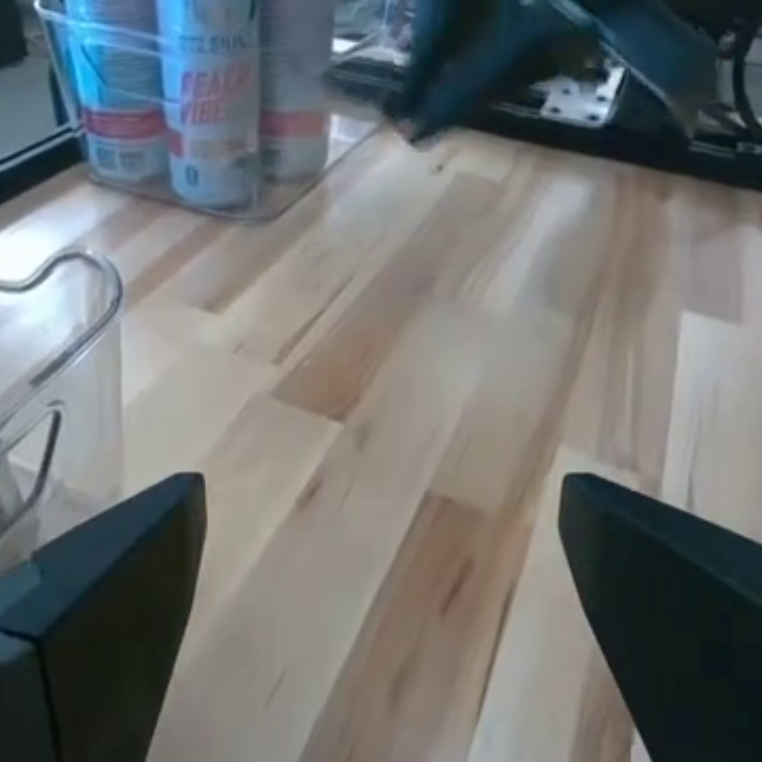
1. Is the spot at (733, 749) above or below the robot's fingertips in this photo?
below
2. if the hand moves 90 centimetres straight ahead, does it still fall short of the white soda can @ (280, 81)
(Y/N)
N
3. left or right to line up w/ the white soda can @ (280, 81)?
left
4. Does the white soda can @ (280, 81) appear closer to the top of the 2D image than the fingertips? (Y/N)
Y
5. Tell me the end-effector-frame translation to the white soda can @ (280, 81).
left by 4.3 centimetres, up by 8.9 centimetres, forward by 37.0 centimetres
